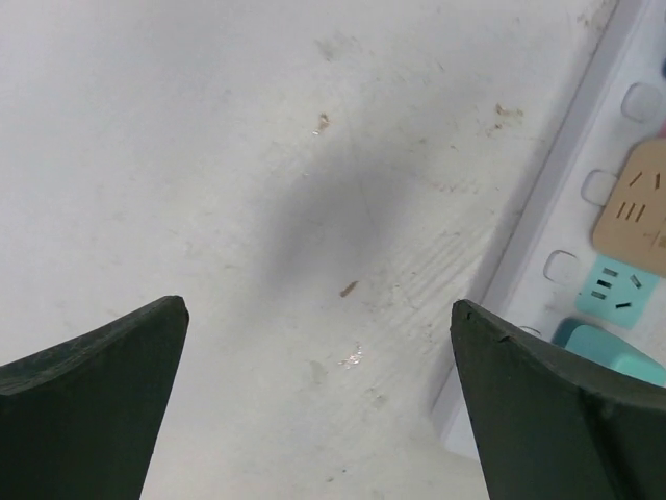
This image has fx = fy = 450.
Given point (447, 119) and point (589, 414), return the one farther from the camera.

point (447, 119)

From the camera, how far is point (602, 44) in inches? Roughly is fine.

9 inches

Give me the range from the camera to point (551, 331). Give it in inches. Roughly is fine.

9 inches

Give the depth of point (418, 327) relative to the camera. Give it in inches. Roughly is fine.

10 inches

If you stretched a string from point (441, 394) straight to point (241, 299), how long would it be in inches? Roughly is fine.

5 inches

Need depth of point (441, 394) from the camera. Give it in inches. Roughly is fine.

10 inches

